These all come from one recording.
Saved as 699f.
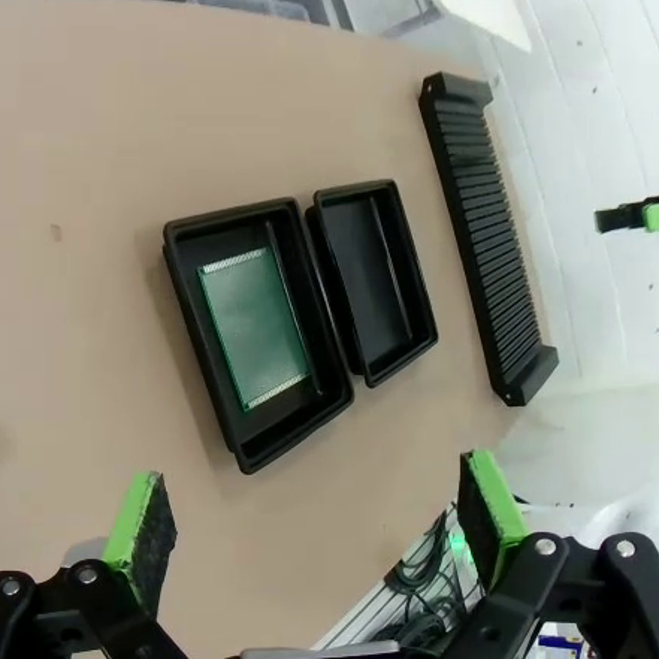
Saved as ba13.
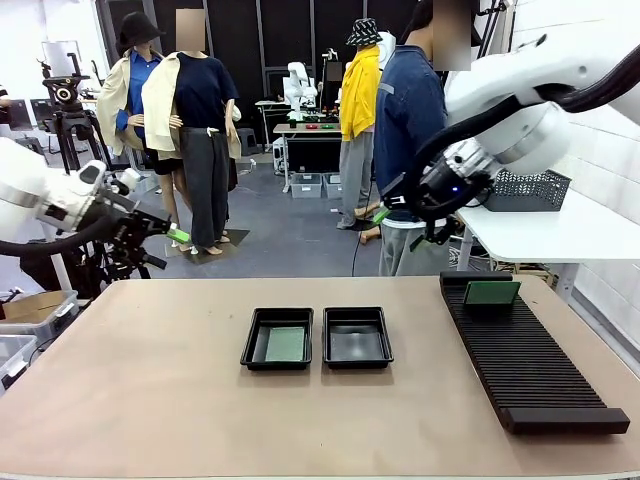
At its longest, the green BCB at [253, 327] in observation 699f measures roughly twelve centimetres.
